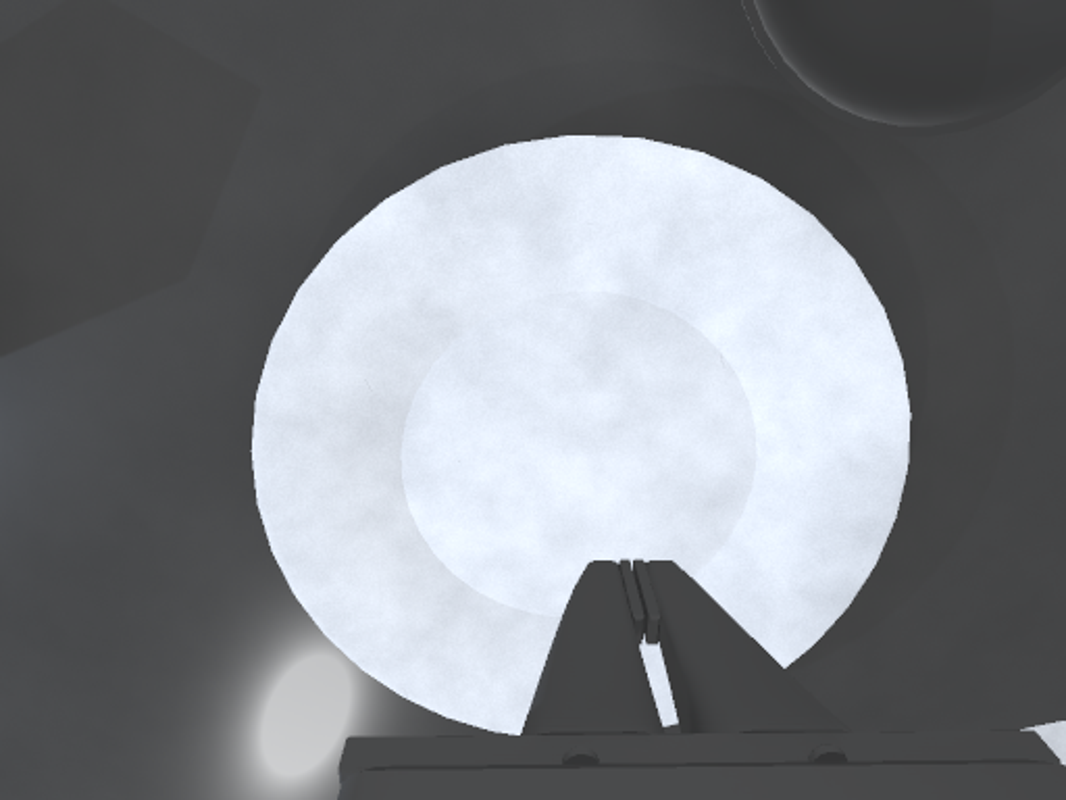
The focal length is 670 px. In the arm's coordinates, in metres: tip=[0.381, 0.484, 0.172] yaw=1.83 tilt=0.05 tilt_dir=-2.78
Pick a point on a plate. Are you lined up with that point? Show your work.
Plate: pixel (575, 415)
Spot straight below the gripper: (583, 402)
Error right in the picture ≈ -0.003 m
Error up in the picture ≈ -0.006 m
Picture right, in the arm's axes = (cos(yaw), sin(yaw)) = (cos(1.83), sin(1.83)) = (-0.256, 0.967)
Picture up, in the arm's axes = (-sin(yaw), cos(yaw)) = (-0.967, -0.256)
Move = error right × picture right + error up × picture up = -0.003 × (-0.256, 0.967) + (-0.006) × (-0.967, -0.256) = (0.007, -0.001) m
Target = tip + move = (0.381, 0.484) + (0.007, -0.001) = (0.388, 0.483) m
Distance to move = √(0.007² + (-0.001)²) = 0.007 m
Lined up (within 0.02 m)? 0.007 < 0.02, so yes
